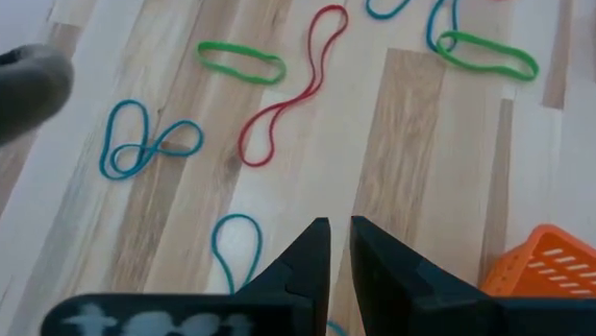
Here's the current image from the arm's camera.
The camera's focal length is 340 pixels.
Q1. the depth at the surface at [419, 197]? Reply in plain English.
A1. I'd estimate 234 mm.

Q2. Tell me whether the surface at [152, 89] is closer to the camera than the surface at [376, 209]. Write 1 for yes and 0 for no.
A2. 0

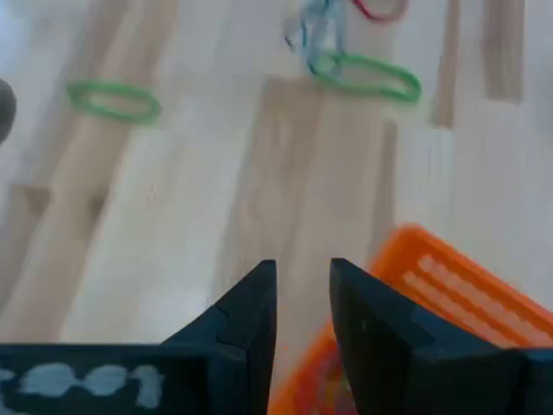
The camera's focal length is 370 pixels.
Q3. the depth at the surface at [233, 118]? Reply in plain English.
A3. I'd estimate 268 mm.

Q4. Tell me whether the surface at [460, 40] is closer to the camera than the surface at [227, 278]. Write 1 for yes and 0 for no.
A4. 0

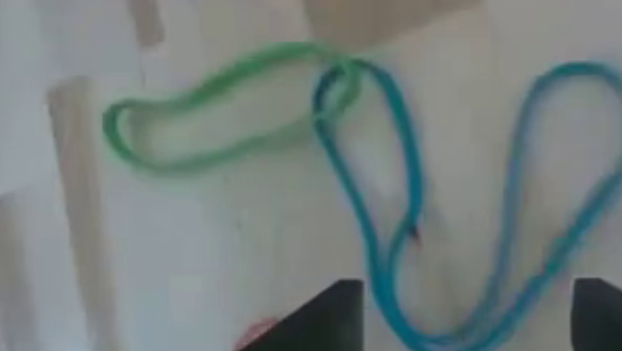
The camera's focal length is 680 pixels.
Q5. the depth at the surface at [453, 138]? Reply in plain English.
A5. I'd estimate 164 mm.

Q6. Tell me whether the surface at [476, 220] is closer to the camera than the surface at [111, 241]. Write 1 for yes and 0 for no.
A6. 1

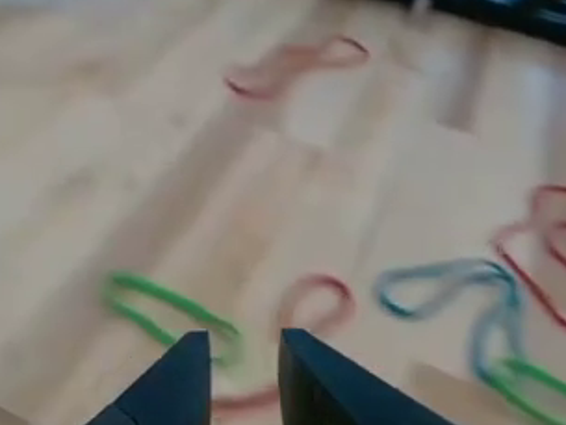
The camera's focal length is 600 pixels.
Q7. the depth at the surface at [136, 108]? Reply in plain English.
A7. I'd estimate 418 mm.

Q8. Tell me whether the surface at [288, 160] is closer to the camera than the surface at [379, 333]. Write 1 for yes and 0 for no.
A8. 0

